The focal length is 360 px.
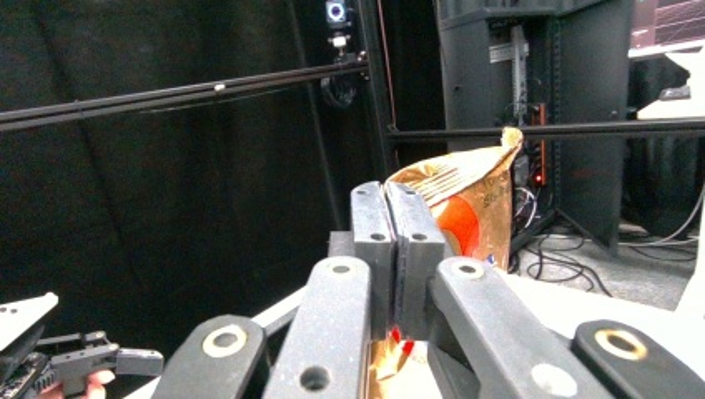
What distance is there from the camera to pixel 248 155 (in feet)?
4.112

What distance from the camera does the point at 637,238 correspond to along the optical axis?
1.736 metres

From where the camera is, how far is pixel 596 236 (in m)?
1.576

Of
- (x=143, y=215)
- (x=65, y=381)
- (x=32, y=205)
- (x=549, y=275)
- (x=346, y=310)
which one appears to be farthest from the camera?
(x=549, y=275)

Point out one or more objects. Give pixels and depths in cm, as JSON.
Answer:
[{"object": "dark equipment rack", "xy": [532, 92], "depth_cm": 184.8}]

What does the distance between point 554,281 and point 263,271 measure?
4.077 ft

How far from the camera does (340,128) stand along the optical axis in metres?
1.500

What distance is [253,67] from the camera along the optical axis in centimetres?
123.3

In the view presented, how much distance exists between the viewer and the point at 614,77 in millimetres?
1292

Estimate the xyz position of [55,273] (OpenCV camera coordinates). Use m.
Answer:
(-0.773, 0.194, 0.936)

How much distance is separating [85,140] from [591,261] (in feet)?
6.537

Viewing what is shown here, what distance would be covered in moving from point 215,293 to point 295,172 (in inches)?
20.31

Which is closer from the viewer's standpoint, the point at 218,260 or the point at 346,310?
the point at 346,310

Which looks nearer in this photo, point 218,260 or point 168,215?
point 168,215

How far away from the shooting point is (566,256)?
1734 millimetres

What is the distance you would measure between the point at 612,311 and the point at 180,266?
111.0 centimetres

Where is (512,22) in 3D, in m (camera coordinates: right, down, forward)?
(0.741, -0.813, 1.652)

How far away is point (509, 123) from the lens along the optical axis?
6.321 ft
